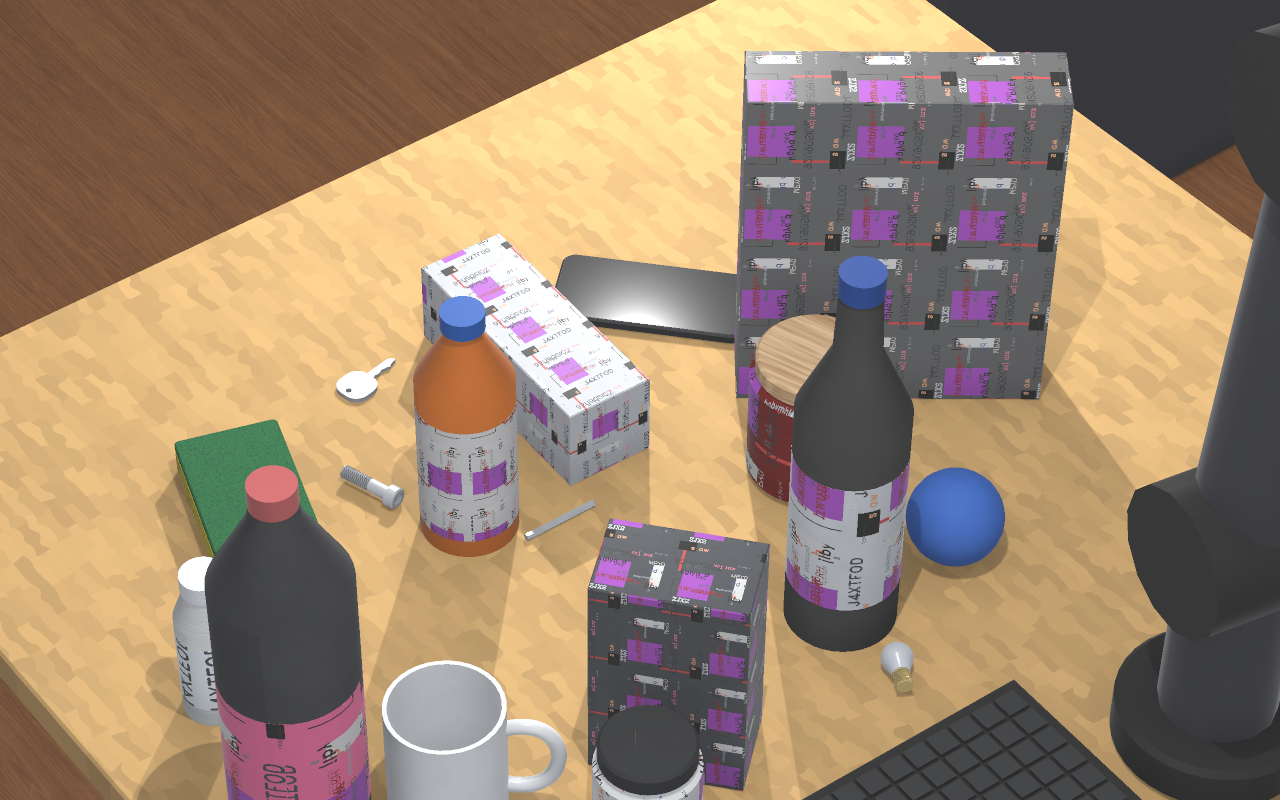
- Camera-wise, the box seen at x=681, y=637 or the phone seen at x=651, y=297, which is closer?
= box
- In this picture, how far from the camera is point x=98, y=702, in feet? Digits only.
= 7.5
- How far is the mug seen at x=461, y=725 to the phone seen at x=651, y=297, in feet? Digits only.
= 1.5
